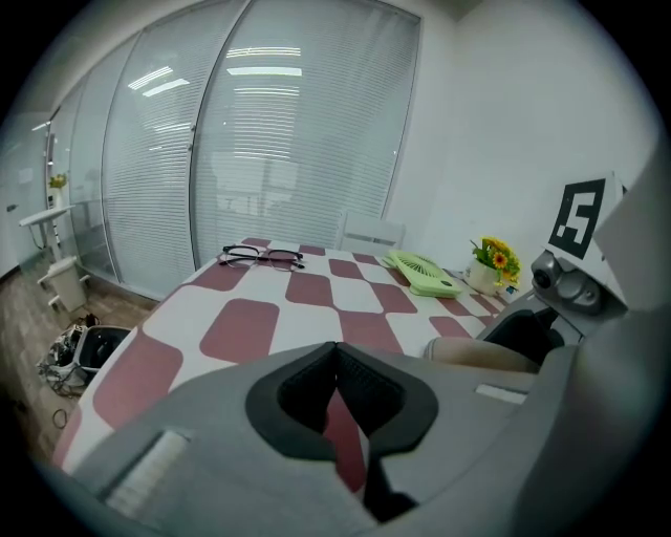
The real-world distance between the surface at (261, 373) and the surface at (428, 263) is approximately 39.1 cm.
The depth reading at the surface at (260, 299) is 18.2 cm.
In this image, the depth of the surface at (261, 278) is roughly 22.4 cm.
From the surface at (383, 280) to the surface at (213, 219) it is 90.7 cm.
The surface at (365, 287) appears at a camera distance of 26.2 cm.
